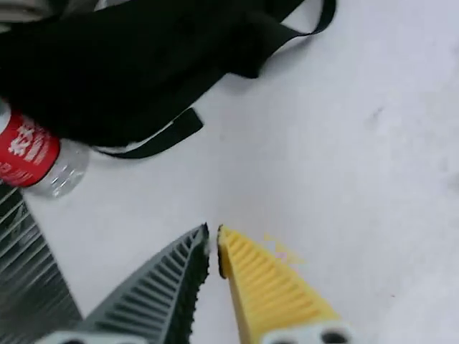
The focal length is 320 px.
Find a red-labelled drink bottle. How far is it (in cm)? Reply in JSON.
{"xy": [40, 163], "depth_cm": 27.4}
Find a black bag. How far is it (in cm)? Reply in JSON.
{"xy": [113, 49], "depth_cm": 21.6}
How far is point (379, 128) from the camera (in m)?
0.236
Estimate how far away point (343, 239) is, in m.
0.209
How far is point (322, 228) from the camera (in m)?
0.216
